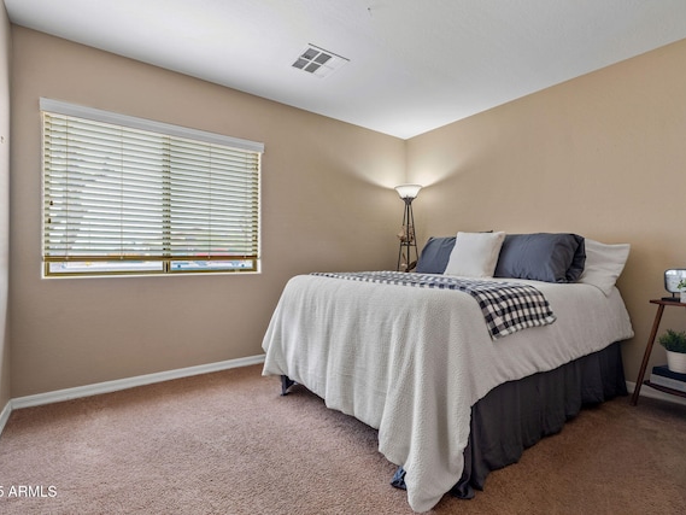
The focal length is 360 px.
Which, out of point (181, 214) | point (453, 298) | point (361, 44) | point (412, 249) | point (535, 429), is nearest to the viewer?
point (453, 298)

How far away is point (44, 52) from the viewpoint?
244 centimetres

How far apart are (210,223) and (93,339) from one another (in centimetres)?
119

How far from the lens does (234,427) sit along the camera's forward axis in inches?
81.7

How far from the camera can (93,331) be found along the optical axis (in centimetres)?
261

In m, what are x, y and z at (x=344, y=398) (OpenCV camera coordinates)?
(0.01, 0.73, 1.88)

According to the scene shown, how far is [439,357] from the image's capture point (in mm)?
1447

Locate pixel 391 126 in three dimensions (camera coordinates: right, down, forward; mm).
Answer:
(535, -1446, 3982)

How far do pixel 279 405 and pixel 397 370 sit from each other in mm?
1140

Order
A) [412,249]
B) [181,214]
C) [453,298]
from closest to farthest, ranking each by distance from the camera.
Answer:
[453,298] < [181,214] < [412,249]

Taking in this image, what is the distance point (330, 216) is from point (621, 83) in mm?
2612

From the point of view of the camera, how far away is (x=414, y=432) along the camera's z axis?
1.39 m

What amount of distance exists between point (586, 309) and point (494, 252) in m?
0.76

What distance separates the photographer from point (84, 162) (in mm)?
2593

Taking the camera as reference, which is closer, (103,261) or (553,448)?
(553,448)

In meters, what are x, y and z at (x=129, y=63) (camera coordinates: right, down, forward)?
(-1.57, -1.43, 2.74)

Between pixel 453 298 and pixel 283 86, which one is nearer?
pixel 453 298

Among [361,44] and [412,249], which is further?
[412,249]

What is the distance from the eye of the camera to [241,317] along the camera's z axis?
3.26 metres

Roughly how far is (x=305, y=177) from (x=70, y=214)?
1.90 meters

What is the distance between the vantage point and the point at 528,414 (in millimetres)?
1793

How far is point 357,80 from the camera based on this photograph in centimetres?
297

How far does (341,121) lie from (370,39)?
1476mm
